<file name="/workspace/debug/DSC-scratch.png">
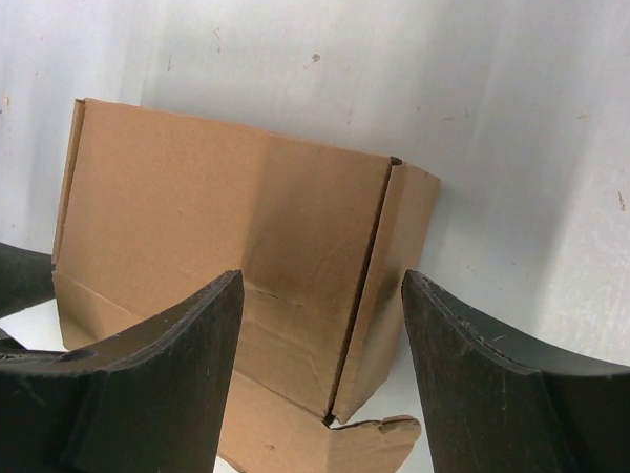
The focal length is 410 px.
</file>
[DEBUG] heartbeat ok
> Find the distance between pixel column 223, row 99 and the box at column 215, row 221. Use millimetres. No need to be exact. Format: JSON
{"answer_mm": 100}
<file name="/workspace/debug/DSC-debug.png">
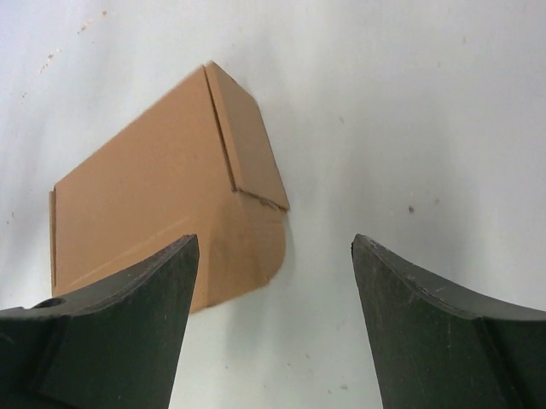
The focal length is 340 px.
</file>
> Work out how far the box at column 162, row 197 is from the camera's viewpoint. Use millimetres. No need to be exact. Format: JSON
{"answer_mm": 205}
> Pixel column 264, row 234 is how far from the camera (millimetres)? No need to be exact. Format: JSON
{"answer_mm": 182}
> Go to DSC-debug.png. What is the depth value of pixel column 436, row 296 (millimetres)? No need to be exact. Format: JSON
{"answer_mm": 81}
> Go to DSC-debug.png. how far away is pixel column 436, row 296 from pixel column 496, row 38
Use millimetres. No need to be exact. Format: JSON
{"answer_mm": 168}
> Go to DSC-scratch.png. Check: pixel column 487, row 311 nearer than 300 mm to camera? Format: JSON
{"answer": true}
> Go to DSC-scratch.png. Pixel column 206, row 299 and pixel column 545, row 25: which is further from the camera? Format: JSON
{"answer": "pixel column 545, row 25"}
